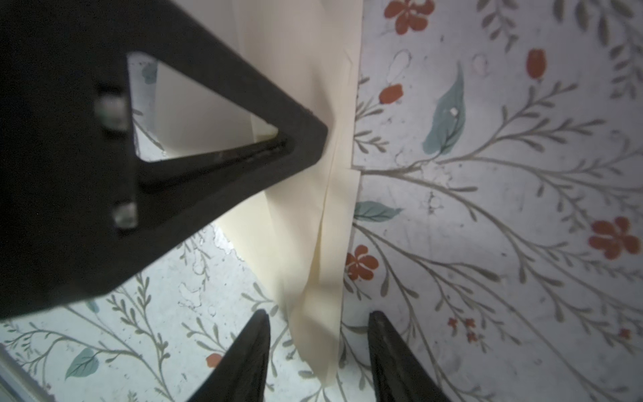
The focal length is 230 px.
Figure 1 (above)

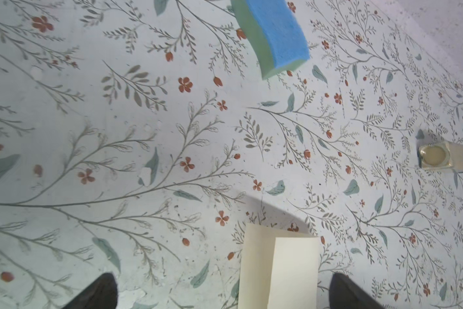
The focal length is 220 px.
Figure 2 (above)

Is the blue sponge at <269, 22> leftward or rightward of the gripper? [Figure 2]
right

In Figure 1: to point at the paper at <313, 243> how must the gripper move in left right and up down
left: 0.1 centimeters and up: 2.5 centimeters

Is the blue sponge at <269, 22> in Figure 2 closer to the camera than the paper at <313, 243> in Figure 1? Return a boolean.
false

